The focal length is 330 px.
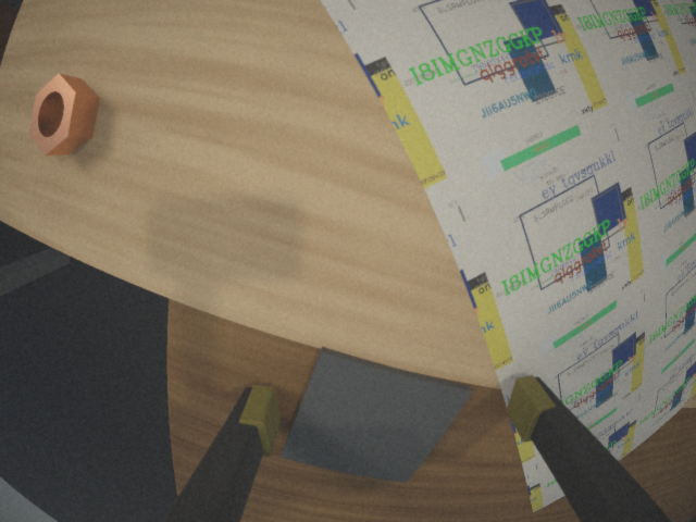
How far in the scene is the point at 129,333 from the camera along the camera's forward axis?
1.051 meters

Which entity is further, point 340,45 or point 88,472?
point 88,472

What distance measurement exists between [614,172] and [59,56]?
0.731 ft

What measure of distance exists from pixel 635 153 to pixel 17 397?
2772 millimetres

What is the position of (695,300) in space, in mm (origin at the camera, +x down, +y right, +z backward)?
(22, 194, -106)

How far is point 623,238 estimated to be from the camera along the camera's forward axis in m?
0.096

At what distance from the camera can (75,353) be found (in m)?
1.093

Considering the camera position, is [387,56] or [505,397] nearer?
[387,56]

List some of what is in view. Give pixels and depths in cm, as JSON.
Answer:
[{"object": "nut", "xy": [74, 115], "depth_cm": 7.3}, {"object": "tile", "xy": [371, 418], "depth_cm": 11.2}]

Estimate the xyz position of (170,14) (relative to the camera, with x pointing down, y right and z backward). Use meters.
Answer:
(-0.083, -0.060, -0.075)

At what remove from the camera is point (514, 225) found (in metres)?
0.096

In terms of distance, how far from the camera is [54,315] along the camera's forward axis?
1.041 meters

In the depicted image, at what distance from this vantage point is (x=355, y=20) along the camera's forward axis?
7.8cm

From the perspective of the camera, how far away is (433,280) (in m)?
0.101

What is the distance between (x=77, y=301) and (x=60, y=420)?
102.4cm

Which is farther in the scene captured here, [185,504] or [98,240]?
[98,240]

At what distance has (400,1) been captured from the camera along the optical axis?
0.076 m
